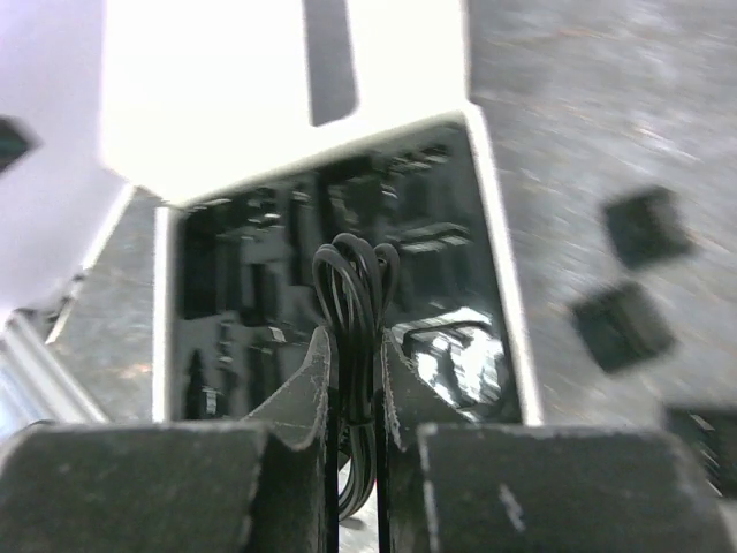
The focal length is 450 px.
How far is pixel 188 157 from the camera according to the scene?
38.4 centimetres

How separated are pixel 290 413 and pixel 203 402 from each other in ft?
0.95

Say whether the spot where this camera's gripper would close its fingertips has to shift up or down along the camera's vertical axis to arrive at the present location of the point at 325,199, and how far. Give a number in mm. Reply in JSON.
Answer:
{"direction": "up", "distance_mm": 79}

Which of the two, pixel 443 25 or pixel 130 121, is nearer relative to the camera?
pixel 443 25

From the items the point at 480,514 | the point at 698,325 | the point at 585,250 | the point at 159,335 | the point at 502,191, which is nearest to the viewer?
the point at 480,514

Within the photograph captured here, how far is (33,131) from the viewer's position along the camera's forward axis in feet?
1.52

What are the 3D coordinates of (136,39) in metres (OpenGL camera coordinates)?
(-0.205, 0.213, -0.398)

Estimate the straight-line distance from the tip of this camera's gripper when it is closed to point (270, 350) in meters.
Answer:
0.20

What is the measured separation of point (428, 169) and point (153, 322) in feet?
1.02

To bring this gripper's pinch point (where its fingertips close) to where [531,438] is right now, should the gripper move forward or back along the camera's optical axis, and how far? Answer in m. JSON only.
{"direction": "back", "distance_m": 0.116}

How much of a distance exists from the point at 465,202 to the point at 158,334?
0.26 meters

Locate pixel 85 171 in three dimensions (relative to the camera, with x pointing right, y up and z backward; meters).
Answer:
(-0.328, 0.125, -0.521)

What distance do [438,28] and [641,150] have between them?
0.16 metres

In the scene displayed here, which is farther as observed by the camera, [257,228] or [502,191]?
[257,228]

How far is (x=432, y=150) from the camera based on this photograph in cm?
30.7

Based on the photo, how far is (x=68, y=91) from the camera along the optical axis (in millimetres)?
470

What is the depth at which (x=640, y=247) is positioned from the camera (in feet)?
0.92

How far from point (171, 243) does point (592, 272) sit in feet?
1.07

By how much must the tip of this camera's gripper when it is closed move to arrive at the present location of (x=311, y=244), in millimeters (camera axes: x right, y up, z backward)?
(-38, 45, -183)

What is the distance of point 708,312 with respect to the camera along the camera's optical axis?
266 mm

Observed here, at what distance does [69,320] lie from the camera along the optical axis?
0.50 meters

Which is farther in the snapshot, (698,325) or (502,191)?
(502,191)

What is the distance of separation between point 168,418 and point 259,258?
0.461 ft

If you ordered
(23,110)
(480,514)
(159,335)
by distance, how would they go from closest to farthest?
(480,514) < (159,335) < (23,110)

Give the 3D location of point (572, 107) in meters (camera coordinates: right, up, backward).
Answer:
(0.149, 0.123, -0.323)

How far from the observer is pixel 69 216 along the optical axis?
53.5 centimetres

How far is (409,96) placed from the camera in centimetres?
30.8
